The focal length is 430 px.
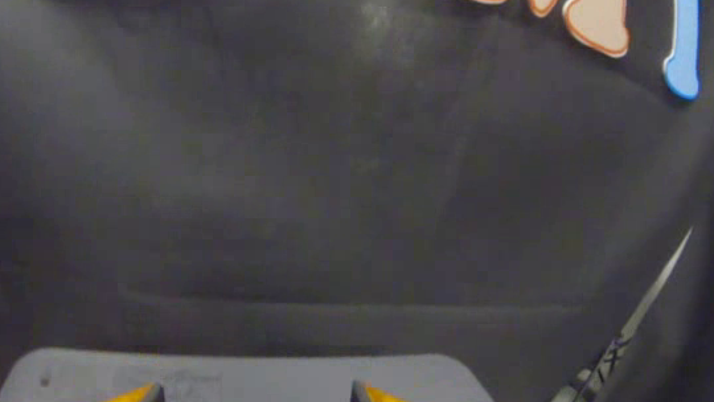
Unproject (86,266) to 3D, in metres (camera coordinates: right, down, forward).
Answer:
(-0.261, 0.072, 0.359)

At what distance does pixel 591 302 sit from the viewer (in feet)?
2.07

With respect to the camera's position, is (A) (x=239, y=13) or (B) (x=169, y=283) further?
(B) (x=169, y=283)

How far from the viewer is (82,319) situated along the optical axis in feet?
1.25

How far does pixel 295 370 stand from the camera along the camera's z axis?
294 millimetres

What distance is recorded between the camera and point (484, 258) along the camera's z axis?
19.53 inches

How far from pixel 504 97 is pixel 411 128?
108mm

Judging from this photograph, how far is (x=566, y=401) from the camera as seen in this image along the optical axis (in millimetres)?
1171

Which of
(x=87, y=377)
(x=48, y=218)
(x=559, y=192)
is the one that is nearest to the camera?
(x=87, y=377)

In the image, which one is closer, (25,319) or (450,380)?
(450,380)

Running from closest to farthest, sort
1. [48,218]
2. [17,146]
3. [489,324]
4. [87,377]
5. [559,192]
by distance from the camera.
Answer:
[87,377]
[17,146]
[48,218]
[559,192]
[489,324]

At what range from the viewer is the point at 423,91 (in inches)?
14.88

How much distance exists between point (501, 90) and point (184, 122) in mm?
298

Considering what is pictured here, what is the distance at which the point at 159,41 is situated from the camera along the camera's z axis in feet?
0.96

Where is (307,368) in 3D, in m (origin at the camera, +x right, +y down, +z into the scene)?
(-0.033, 0.143, 0.301)

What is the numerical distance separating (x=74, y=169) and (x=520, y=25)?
0.44 metres

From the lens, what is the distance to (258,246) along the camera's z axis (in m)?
0.40

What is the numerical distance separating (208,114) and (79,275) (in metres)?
0.23

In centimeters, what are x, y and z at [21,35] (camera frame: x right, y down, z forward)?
(-26.5, -16.7, 25.3)

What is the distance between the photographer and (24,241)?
328 mm

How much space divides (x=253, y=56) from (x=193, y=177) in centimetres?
13.0

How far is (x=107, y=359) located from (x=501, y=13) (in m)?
0.47

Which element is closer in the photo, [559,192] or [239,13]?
[239,13]
